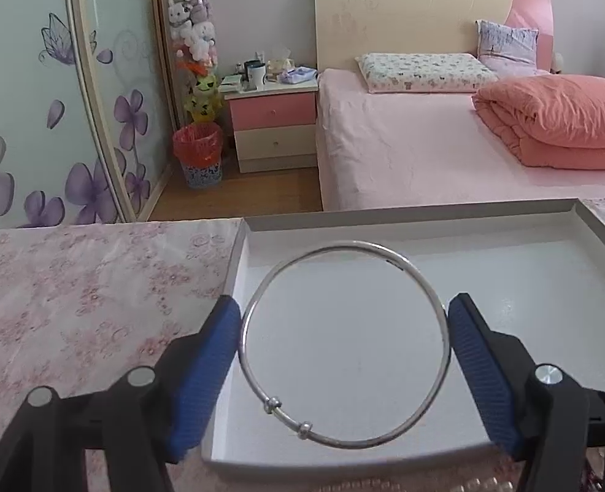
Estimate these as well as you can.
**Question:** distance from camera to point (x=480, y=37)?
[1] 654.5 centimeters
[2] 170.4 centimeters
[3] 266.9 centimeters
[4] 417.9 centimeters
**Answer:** 2

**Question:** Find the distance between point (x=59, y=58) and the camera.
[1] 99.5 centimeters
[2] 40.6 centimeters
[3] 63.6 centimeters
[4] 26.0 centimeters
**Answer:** 1

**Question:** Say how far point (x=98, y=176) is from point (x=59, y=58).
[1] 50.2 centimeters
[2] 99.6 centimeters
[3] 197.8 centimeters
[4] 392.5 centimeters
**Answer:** 1

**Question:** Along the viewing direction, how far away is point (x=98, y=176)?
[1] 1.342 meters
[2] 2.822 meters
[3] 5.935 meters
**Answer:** 1

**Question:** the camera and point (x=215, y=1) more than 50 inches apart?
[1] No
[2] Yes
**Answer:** 2

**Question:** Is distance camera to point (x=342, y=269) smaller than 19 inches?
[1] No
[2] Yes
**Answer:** 2

